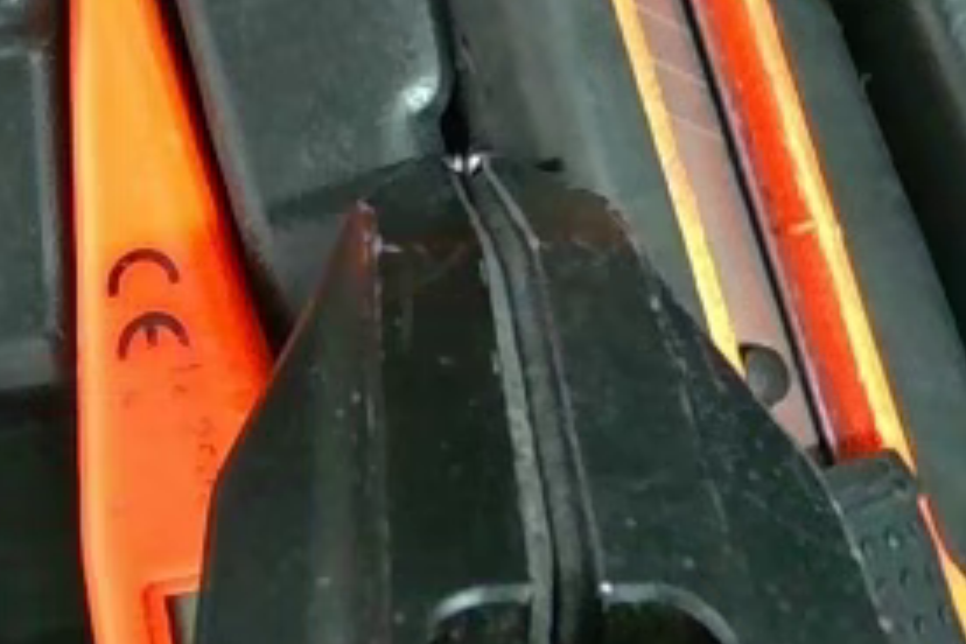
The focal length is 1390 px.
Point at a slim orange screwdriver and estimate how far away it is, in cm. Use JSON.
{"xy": [173, 358], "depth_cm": 10.2}
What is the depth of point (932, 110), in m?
0.109
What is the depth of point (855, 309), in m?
0.104
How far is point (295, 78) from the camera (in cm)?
10.6
